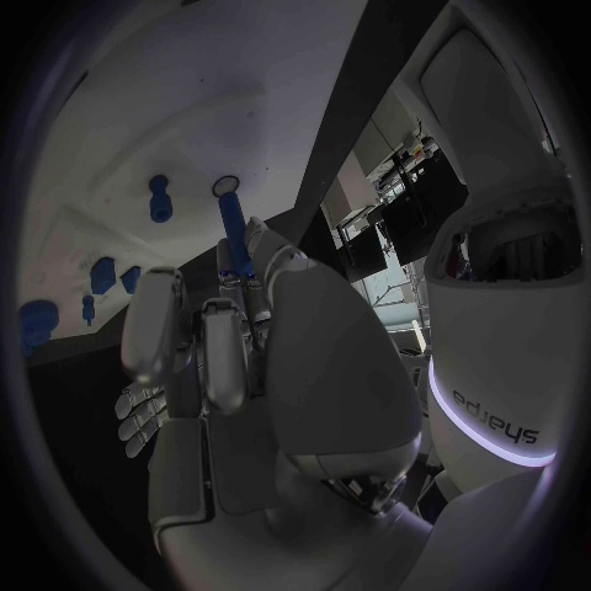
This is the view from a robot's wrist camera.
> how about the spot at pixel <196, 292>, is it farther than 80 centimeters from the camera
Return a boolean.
false
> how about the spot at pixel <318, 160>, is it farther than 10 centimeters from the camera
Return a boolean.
true
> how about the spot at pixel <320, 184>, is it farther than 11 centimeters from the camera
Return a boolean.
true
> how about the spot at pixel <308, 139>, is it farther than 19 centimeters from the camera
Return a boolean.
false
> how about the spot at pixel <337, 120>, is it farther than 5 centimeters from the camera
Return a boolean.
true
